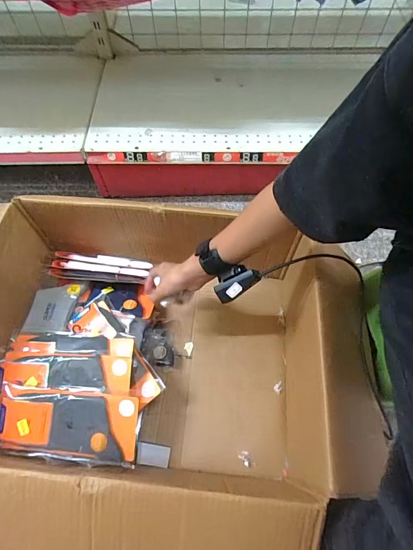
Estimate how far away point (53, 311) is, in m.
0.673
